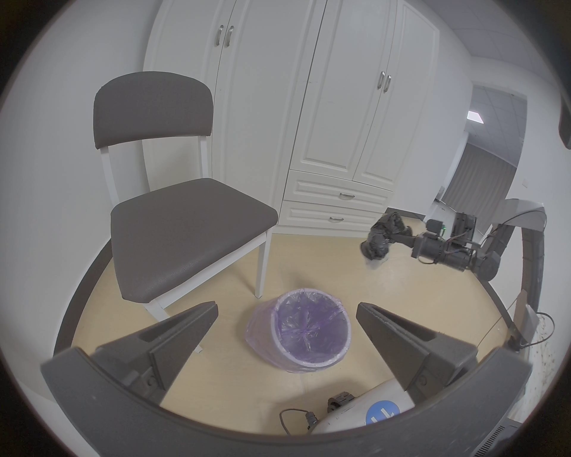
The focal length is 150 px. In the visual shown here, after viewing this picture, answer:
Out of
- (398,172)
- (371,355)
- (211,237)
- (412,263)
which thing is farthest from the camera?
(412,263)

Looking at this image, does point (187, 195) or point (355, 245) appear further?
point (355, 245)

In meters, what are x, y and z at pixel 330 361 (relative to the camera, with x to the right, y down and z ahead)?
(0.110, 0.313, 0.288)

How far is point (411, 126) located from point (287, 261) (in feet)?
3.76

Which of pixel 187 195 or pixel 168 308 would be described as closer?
pixel 187 195

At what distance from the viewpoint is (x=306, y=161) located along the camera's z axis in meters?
0.77

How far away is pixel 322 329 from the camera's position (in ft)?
1.40

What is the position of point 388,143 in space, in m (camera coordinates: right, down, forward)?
(0.618, -0.515, 0.737)

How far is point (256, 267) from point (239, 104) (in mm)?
796

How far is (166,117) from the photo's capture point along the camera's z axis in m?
0.32

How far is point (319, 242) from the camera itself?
1067 millimetres

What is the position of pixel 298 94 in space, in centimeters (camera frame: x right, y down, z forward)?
(6.1, -61.4, 55.7)

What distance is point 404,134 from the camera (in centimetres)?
70.4

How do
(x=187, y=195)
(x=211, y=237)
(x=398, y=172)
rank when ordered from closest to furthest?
(x=211, y=237), (x=187, y=195), (x=398, y=172)

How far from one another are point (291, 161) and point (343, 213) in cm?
50.5

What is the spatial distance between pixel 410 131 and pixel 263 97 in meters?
0.90

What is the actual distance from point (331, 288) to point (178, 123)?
37.59 inches

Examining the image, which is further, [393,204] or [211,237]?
[393,204]

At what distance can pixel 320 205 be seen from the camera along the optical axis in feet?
3.10

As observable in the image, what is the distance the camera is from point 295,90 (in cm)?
54.5

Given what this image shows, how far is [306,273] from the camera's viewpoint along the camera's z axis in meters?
0.82

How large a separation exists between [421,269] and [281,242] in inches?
47.55

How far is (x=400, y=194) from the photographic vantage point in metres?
1.63
